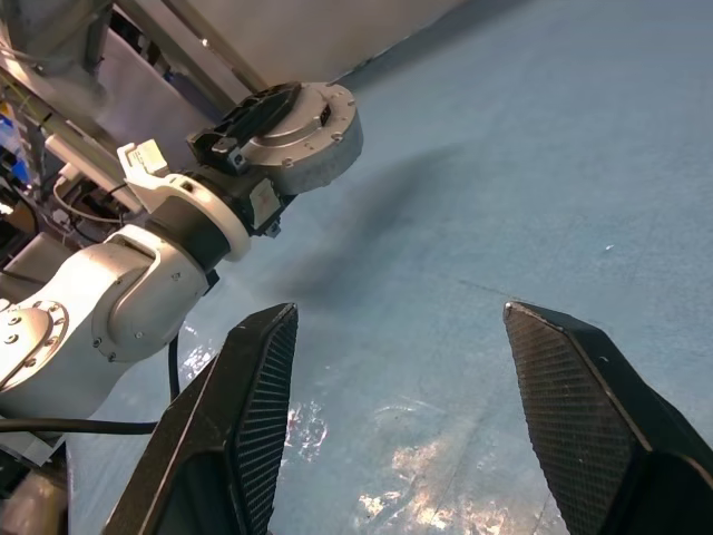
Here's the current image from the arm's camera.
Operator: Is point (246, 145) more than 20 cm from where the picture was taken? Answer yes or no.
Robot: yes
